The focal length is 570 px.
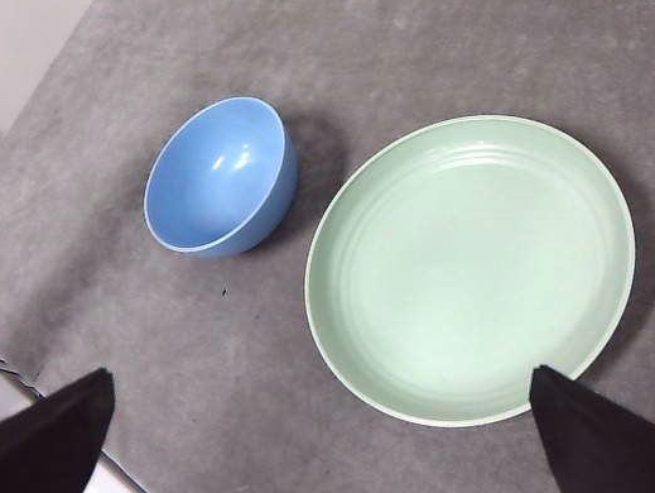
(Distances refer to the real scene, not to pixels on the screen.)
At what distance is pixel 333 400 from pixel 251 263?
0.448 ft

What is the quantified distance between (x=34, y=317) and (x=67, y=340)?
64mm

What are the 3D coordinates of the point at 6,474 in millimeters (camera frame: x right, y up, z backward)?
(-49, -35, -88)

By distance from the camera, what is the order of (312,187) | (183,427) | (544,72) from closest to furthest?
1. (544,72)
2. (183,427)
3. (312,187)

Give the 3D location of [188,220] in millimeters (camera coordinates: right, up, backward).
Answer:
(-116, 22, -472)

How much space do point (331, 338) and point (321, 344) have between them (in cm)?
1.0

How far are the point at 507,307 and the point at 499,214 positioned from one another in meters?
0.064

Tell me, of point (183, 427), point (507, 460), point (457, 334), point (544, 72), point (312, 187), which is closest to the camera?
point (507, 460)

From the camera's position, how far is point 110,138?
24.66 inches

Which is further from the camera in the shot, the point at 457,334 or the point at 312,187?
the point at 312,187

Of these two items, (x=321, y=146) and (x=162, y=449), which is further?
(x=321, y=146)

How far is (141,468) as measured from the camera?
0.421m

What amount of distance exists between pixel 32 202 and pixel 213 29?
284mm

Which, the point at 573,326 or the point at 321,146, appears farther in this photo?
the point at 321,146

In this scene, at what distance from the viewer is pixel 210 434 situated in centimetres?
40.5

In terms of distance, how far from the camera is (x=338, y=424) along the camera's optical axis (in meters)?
0.361

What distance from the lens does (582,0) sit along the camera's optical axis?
401mm

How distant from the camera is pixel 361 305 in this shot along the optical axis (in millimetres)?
380

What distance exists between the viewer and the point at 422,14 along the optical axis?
47.1 centimetres

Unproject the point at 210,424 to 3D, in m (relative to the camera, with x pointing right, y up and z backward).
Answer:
(-0.084, -0.128, -0.408)

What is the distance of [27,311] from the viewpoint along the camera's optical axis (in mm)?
568

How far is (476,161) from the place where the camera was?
38.5 centimetres

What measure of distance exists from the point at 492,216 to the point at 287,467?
20.8cm
